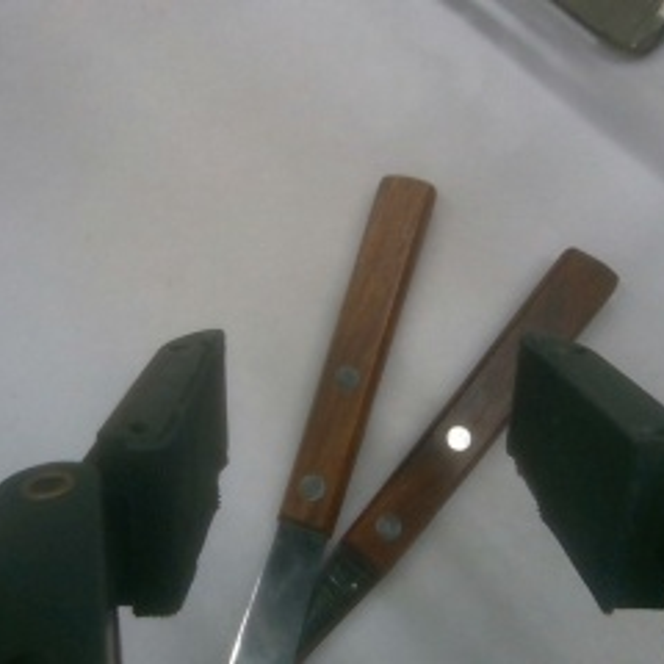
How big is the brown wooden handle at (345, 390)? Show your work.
Physical size ≈ 9.6 cm
Edge pixels: (304, 527), (411, 177)
Apparent size = √((411 − 304)² + (527 − 177)²) = 366 px
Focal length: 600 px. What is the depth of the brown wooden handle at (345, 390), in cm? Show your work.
Depth = focal length × physical size ÷ apparent size = 600 × 9.6 ÷ 366 = 15.7 cm
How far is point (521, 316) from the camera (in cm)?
15.3
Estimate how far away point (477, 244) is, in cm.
17.1
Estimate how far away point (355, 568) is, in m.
0.138
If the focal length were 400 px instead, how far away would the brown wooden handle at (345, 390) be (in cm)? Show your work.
Depth = focal length × physical size ÷ apparent size = 400 × 9.6 ÷ 366 = 10.5 cm
